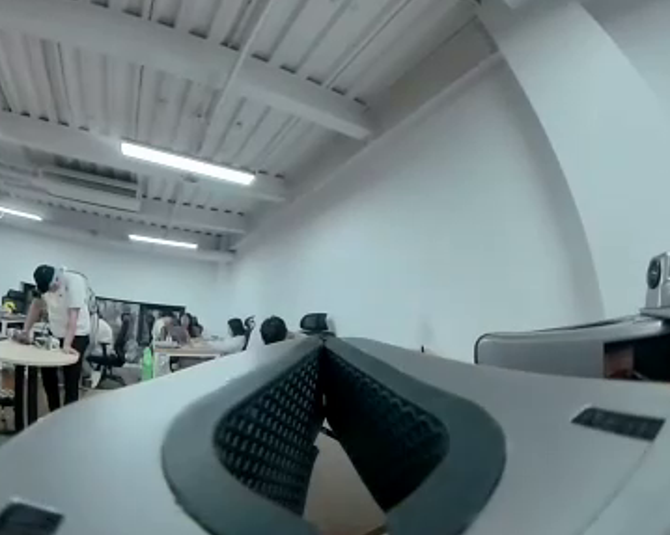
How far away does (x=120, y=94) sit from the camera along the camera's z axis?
191.2 cm

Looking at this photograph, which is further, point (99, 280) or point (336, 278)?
point (99, 280)

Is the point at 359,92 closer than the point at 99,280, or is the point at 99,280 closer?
the point at 359,92

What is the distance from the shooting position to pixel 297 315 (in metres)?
3.62

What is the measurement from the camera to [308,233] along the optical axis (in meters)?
3.46

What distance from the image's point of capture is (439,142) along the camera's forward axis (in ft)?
6.53

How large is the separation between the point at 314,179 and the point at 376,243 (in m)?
1.28

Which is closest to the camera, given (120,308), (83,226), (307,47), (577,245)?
(577,245)

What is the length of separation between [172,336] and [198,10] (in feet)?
13.03

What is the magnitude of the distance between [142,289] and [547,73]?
6318 millimetres

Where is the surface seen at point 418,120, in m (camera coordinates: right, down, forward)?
(0.740, -1.238, 2.130)

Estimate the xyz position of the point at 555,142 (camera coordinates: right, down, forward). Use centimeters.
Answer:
(114.0, -57.4, 112.5)

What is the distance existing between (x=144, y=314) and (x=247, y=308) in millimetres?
2668

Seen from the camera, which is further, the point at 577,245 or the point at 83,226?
the point at 83,226

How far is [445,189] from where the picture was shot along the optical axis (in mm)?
1972

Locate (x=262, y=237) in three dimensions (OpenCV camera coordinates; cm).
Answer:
(-118.7, -46.3, 450.1)

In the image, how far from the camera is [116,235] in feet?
14.44

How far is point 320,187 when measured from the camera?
129.73 inches

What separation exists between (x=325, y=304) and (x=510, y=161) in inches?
90.44

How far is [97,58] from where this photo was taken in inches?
57.76

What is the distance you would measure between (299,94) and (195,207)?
3.57 meters

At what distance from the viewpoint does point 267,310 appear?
4.33 meters

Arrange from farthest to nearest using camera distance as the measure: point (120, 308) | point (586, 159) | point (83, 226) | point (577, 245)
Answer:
point (120, 308), point (83, 226), point (577, 245), point (586, 159)
